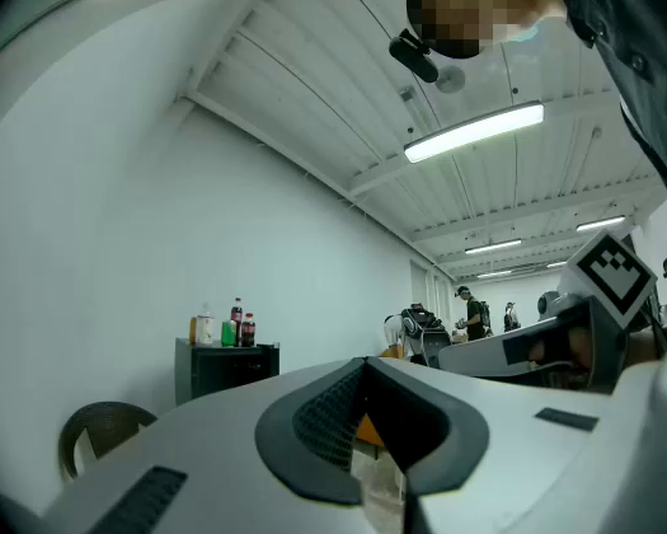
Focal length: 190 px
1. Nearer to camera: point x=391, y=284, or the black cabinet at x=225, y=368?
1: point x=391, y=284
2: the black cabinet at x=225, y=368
2: the black cabinet at x=225, y=368
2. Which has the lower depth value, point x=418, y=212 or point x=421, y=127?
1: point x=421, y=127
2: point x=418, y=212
1: point x=421, y=127
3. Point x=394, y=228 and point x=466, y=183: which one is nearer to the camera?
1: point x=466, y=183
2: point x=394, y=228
1: point x=466, y=183
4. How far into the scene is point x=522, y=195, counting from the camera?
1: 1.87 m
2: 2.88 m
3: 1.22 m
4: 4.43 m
1: 1.87 m
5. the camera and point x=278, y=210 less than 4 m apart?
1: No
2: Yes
2: Yes
